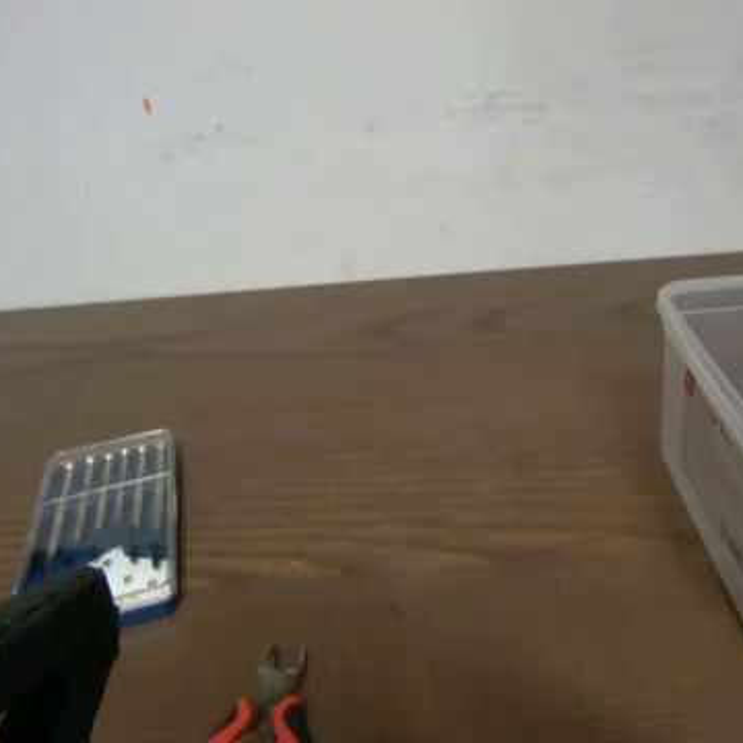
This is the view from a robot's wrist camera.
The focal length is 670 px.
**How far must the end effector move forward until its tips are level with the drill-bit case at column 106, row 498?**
Roughly 0.225 m

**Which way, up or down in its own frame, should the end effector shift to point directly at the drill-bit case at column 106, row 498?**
Down

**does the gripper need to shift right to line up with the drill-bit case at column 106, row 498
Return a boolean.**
False

